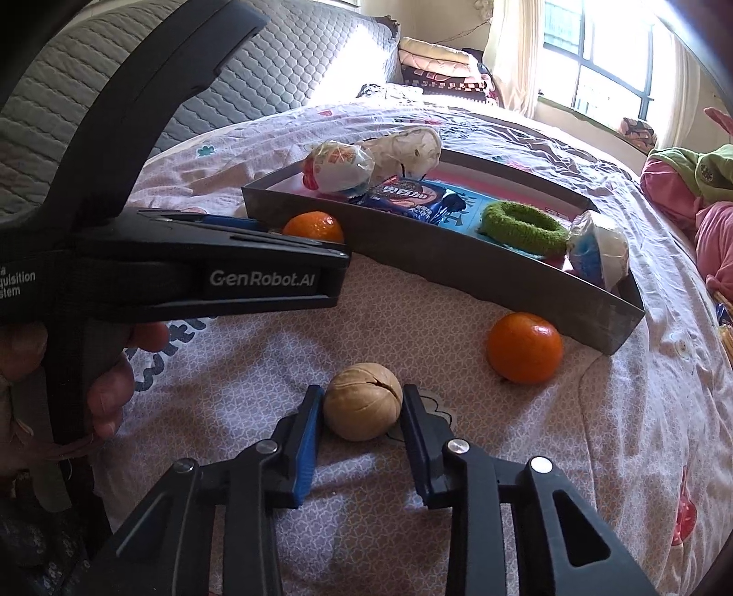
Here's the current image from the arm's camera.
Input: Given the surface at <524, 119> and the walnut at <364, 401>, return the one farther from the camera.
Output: the surface at <524, 119>
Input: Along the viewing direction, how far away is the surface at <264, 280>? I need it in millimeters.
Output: 75 millimeters
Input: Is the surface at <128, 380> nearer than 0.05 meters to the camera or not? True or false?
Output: false
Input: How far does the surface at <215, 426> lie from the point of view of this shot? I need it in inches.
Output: 4.1 inches
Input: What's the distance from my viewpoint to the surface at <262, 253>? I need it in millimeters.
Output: 71 millimeters
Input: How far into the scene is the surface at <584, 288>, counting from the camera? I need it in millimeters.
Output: 116 millimeters
